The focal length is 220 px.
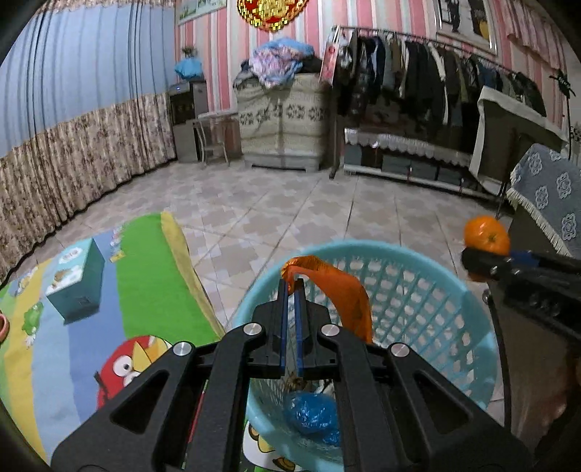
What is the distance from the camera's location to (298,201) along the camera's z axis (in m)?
1.483

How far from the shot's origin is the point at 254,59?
152.7 cm

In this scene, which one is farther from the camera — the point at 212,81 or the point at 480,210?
the point at 212,81

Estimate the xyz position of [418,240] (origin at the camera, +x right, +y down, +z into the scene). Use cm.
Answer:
(69.6, 5.4, 108.6)

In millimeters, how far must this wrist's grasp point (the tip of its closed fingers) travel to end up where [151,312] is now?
168

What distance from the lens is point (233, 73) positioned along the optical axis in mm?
2036

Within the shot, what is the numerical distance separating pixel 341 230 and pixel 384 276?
94.0cm

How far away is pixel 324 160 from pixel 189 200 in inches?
49.90

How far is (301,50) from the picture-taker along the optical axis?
149.4 centimetres

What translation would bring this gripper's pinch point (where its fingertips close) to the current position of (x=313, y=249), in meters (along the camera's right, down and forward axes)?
(0.026, -0.014, 0.120)

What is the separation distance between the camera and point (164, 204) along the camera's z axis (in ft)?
4.994

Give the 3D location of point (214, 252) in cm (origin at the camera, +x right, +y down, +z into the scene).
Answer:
(-37.3, 10.5, 105.0)

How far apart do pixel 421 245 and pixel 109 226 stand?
2088 millimetres

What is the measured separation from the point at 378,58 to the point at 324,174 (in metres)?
1.116

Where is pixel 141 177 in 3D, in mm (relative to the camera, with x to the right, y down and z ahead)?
(-1796, -649, 2210)

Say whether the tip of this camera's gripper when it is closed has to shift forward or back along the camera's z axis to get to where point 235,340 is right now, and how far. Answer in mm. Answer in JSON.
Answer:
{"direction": "back", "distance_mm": 61}

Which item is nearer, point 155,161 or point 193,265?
point 193,265

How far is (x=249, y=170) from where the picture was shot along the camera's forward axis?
207.5cm

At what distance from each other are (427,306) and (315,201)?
4.195 ft

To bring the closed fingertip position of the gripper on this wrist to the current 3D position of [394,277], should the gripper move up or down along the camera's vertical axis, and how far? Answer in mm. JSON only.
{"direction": "down", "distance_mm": 25}

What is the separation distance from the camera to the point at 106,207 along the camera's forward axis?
158.5 centimetres

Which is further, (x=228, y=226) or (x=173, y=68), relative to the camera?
(x=173, y=68)

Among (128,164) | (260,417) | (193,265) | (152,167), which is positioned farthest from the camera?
(152,167)

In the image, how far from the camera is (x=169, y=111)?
2.263 meters

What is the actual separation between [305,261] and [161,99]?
301.9 centimetres

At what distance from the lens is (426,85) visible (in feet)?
3.783

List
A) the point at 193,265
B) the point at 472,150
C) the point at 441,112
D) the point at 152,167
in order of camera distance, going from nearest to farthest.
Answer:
the point at 193,265 < the point at 441,112 < the point at 472,150 < the point at 152,167
